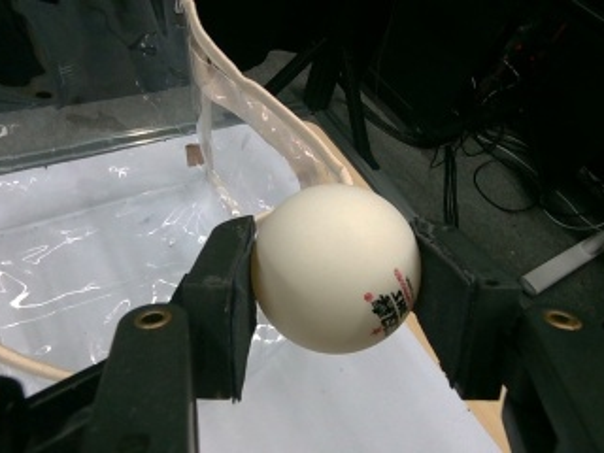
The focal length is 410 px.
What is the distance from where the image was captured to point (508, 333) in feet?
0.237

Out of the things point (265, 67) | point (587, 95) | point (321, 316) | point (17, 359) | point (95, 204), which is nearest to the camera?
point (321, 316)

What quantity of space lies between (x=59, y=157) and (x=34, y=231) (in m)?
0.080

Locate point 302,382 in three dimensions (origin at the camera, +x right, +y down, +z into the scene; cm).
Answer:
(0.1, 13.0, 34.2)

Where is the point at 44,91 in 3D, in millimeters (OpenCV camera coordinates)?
(-208, -109, 328)

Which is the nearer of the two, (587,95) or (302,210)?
(302,210)

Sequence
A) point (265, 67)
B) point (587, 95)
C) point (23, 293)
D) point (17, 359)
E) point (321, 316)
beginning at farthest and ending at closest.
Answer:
point (265, 67)
point (587, 95)
point (23, 293)
point (17, 359)
point (321, 316)

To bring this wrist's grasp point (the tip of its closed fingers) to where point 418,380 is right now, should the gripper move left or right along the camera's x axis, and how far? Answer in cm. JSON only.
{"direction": "right", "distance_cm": 9.6}

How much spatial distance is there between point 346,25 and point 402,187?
57.2 centimetres

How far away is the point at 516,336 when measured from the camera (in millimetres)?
70

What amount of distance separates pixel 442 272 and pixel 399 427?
1.002ft

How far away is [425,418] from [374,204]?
32.0cm

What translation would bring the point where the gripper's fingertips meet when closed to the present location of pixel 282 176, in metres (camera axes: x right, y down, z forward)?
(-0.031, -0.065, 0.369)

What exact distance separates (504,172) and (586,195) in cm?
33.3

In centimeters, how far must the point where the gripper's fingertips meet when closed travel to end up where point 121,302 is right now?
29.3

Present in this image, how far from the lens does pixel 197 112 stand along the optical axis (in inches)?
14.64

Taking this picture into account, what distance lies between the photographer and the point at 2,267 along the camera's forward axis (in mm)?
345

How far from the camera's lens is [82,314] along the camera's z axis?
0.336m

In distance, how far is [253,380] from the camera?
0.335 meters

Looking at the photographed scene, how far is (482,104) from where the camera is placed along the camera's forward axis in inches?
66.53

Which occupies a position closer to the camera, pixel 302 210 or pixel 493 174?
pixel 302 210

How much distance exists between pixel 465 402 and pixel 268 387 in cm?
18.3

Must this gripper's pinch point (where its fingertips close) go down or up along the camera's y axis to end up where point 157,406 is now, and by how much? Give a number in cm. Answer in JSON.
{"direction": "down", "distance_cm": 1.6}

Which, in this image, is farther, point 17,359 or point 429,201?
point 429,201

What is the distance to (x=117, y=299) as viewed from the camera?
0.350 metres

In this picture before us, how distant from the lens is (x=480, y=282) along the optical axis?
0.070 m

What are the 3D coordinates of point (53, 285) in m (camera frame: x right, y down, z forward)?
(-0.210, 0.050, 0.345)
